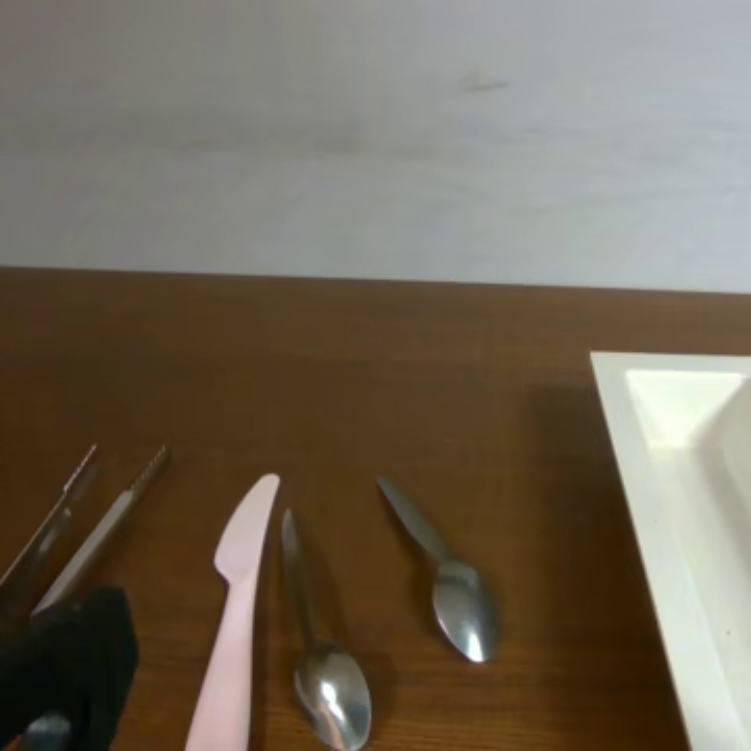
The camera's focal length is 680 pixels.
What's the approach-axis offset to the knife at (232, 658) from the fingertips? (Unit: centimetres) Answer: 12.9
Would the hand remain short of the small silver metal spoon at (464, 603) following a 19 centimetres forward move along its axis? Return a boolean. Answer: False
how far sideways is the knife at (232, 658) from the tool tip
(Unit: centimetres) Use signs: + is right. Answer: -9.4
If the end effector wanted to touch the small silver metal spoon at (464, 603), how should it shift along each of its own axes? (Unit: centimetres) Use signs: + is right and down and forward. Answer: (0.2, 13.9, 14.3)
